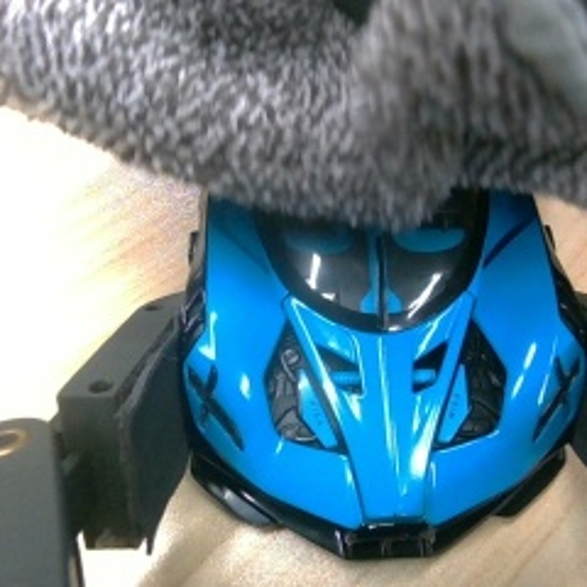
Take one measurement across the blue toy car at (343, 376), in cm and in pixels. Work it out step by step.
Physical span ~ 5.7 cm
Edge pixels: (184, 381), (583, 369)
Span in the image = sqrt((583 - 184)**2 + (381 - 369)**2) = 399 px
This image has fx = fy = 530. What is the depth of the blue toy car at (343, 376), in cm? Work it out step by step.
Depth = focal length * physical span / span in the image = 530 * 5.7 / 399 = 7.6 cm
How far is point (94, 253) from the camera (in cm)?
12.3
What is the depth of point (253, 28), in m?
0.077
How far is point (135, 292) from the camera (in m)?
0.117
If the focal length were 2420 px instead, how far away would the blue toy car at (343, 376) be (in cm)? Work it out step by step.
Depth = focal length * physical span / span in the image = 2420 * 5.7 / 399 = 34.6 cm
